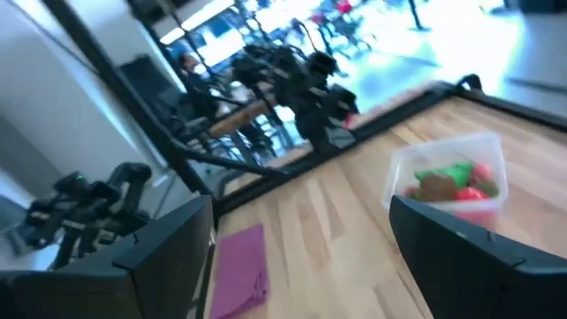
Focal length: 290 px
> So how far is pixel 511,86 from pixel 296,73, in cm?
They're about 233.1cm apart.
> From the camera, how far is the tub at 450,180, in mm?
Estimated at 428mm.
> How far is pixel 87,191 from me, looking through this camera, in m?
Somewhere near 0.733m.
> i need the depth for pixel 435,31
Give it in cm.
389.4cm or so.
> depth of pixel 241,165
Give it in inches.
Maybe 32.3in.
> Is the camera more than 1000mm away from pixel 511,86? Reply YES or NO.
YES
